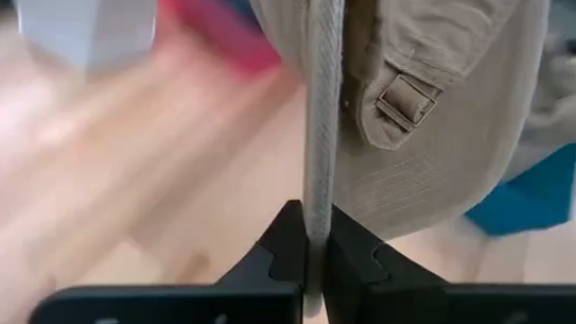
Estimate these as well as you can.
Q: Tell me which of the spot at (169,30) and the spot at (259,214) is more distant from the lens. Return JSON.
A: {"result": "spot at (169,30)"}
Q: Need the camera-distance difference: the spot at (424,231) minus the spot at (281,268). (in inches) Return JSON.
A: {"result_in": 11.0}
Q: What's the distance to the spot at (55,45) from the camera position? (in inches) Return JSON.
A: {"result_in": 12.1}
Q: Which of the spot at (155,60) and the spot at (25,176) is at the front, depth-wise? Return JSON.
A: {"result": "spot at (25,176)"}
Q: how far away is the spot at (424,231) from the spot at (155,60)
(in inches) Return JSON.
A: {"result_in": 12.9}
Q: So how far is the spot at (55,45) from the spot at (259,214)? (in inches) Return JSON.
A: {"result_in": 9.6}
